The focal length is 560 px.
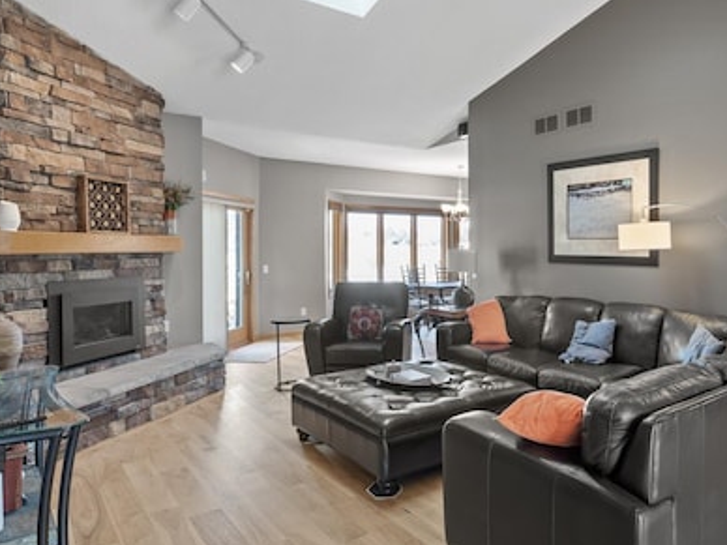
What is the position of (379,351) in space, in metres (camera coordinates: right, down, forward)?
(0.17, 0.69, 5.03)

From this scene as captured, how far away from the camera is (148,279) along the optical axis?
553 cm

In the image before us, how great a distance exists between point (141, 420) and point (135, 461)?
0.81 m

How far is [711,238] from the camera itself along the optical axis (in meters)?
4.02

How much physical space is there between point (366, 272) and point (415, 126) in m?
3.93

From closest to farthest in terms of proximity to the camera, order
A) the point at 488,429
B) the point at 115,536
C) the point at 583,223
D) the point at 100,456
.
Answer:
the point at 488,429, the point at 115,536, the point at 100,456, the point at 583,223

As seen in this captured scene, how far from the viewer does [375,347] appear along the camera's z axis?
16.7ft

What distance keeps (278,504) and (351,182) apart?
6.87 m

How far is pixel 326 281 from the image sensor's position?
941cm

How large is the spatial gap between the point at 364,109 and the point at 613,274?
311 centimetres

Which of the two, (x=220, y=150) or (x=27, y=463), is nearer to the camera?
(x=27, y=463)

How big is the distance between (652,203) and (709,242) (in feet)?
1.98

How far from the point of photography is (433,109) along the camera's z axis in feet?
20.8

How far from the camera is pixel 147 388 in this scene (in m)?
4.78

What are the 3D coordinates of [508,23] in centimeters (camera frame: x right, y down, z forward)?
(129, -220, 478)

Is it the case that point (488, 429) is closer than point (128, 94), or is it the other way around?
point (488, 429)

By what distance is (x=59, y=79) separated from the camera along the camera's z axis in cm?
450

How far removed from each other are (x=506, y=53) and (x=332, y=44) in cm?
177

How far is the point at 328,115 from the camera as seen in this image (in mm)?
6206

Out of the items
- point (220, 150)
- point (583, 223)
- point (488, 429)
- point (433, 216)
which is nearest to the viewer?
point (488, 429)

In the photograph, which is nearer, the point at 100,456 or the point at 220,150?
the point at 100,456

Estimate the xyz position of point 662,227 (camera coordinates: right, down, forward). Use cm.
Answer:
(221, -33, 388)

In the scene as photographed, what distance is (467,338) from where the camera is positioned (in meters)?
5.07
